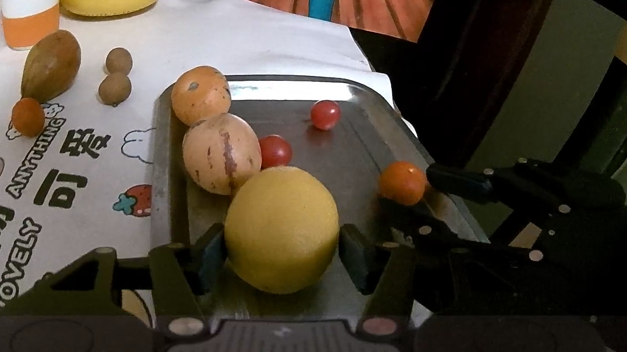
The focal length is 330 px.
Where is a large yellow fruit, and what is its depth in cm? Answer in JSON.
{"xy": [283, 218], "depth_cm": 12.9}
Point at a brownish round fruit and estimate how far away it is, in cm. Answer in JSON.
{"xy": [115, 88], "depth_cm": 24.3}
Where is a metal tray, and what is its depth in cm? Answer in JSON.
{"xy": [347, 158], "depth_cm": 25.4}
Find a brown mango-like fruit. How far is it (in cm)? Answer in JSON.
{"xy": [51, 68], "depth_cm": 22.0}
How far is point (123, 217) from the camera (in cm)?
17.5
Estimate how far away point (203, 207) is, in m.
0.193
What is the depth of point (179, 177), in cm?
20.2
